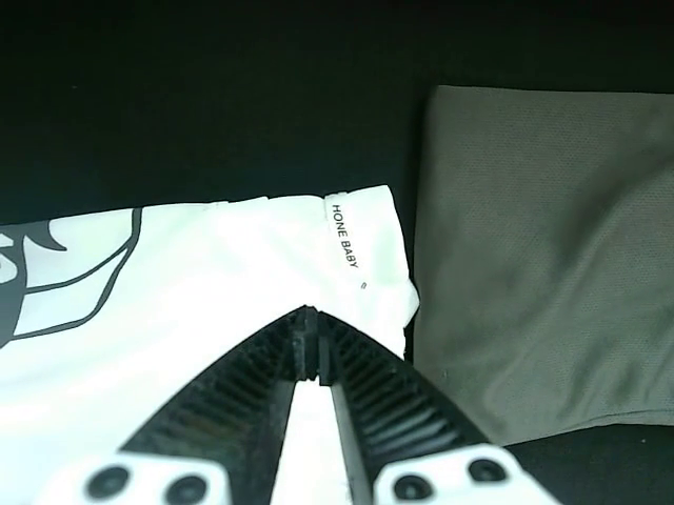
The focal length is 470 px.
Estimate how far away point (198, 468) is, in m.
0.074
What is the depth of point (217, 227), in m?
0.210
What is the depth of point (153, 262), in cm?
20.9
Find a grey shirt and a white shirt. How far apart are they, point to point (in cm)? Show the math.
Grey shirt: at (536, 264), depth: about 19.2 cm
White shirt: at (211, 275), depth: about 21.0 cm
Gap in the image plane: about 13.7 cm
Depth gap = 21.0 - 19.2 = 1.8 cm
Straight-line distance = sqrt(gap in the image plane^2 + depth gap^2) = sqrt(13.7^2 + 1.8^2) = 13.8 cm
